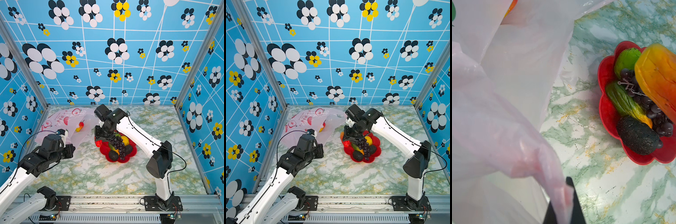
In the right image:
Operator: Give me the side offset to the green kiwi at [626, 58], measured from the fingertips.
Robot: 13.6cm to the right or so.
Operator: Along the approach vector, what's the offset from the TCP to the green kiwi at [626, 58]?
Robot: Around 25.1cm forward.
